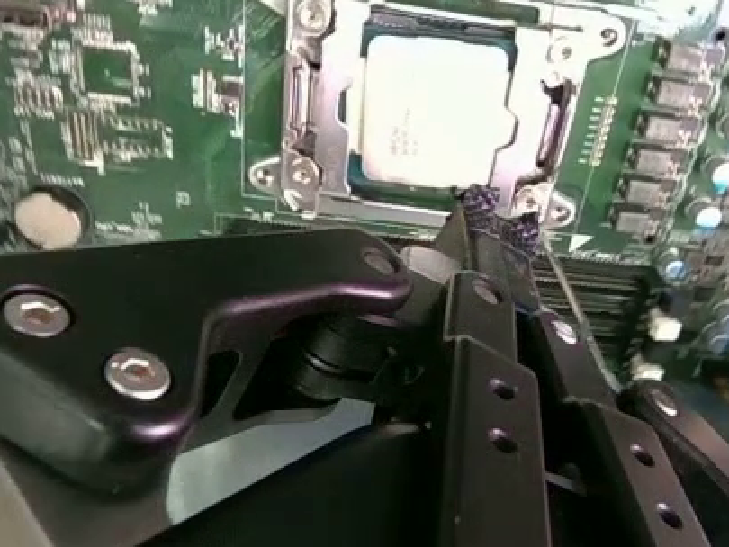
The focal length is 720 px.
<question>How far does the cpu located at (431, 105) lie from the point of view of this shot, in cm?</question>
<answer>Somewhere near 20.1 cm.</answer>
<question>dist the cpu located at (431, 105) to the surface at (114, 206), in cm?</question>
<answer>Around 10.6 cm, point to point.</answer>
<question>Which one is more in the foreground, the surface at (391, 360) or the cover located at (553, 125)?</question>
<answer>The surface at (391, 360) is nearer the lens.</answer>
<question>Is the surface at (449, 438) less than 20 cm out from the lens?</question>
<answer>yes</answer>
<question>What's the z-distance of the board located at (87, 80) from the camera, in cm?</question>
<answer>Depth: 21.3 cm.</answer>
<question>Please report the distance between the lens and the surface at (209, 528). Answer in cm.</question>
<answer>It's roughly 6.6 cm from the lens.</answer>
